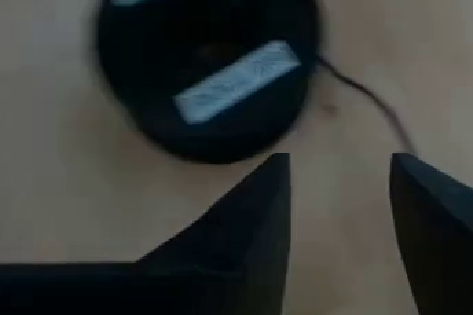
[request] In this picture, the small round black disc-shaped puck is left of the gripper or right?
[reply] left
[request] The small round black disc-shaped puck relative to the end effector axis, up/down, as seen from the wrist camera? [centimeters]
[reply] up 2 centimeters
[request] the depth at the small round black disc-shaped puck? [centimeters]
[reply] 14 centimeters
